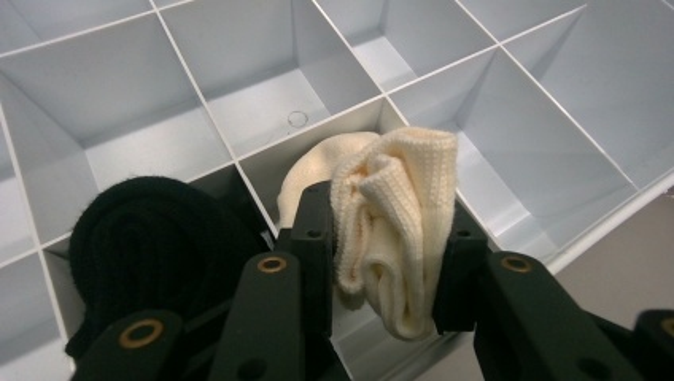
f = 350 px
Looking at this photo, is the point at (134, 119) or the stowed black sock near (150, 238) farther from where the picture was taken? Reply in plain English.
The point at (134, 119) is farther.
Please tell me the depth of the point at (426, 92) as seen from the camera. (in centimeters) Reply in plain English.
Depth: 14.9 centimetres.
Is the point at (231, 53) in front of the point at (38, 124), as seen from the camera?
no
Judge whether the point at (495, 108) lies more than 10 centimetres away from the camera.
yes
